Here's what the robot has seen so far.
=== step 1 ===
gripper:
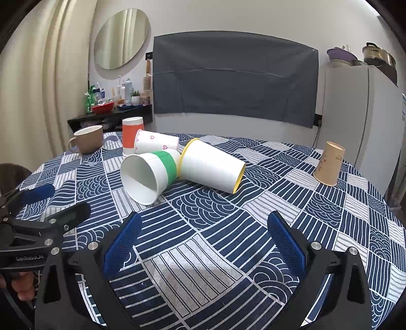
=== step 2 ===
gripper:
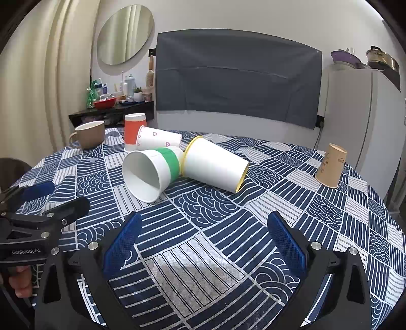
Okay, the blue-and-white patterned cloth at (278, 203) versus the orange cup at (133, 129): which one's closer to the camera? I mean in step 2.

the blue-and-white patterned cloth

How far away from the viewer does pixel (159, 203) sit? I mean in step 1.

22.0 centimetres

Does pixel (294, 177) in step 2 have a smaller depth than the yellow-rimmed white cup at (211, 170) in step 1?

nope

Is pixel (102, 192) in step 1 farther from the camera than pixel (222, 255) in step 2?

yep

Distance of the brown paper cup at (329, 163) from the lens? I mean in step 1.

25.5 centimetres

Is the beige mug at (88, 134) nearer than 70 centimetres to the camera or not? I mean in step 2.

yep

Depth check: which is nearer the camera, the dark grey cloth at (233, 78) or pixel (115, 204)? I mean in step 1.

pixel (115, 204)

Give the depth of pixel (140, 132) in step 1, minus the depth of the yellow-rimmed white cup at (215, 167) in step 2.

7.8 centimetres

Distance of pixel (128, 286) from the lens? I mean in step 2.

10.3 centimetres

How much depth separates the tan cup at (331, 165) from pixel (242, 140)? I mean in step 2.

21.5 centimetres

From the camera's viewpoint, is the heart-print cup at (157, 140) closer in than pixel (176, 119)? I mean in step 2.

yep

